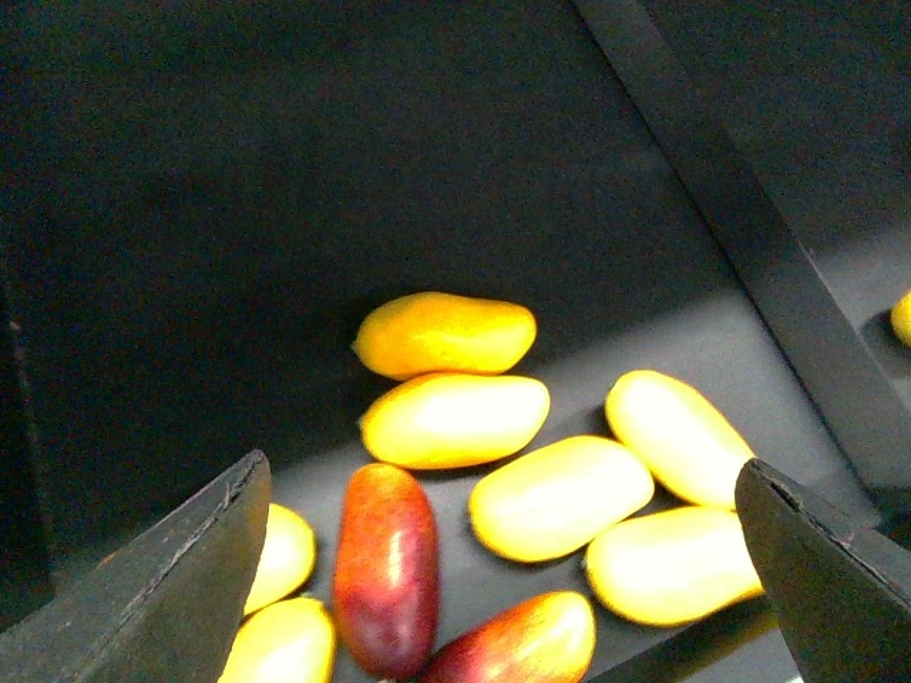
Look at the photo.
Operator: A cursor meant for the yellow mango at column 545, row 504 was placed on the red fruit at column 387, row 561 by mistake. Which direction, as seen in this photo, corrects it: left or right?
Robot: Right.
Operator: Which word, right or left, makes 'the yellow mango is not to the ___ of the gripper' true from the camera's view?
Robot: Left.
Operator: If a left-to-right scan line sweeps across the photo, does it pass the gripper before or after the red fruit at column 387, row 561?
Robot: After.
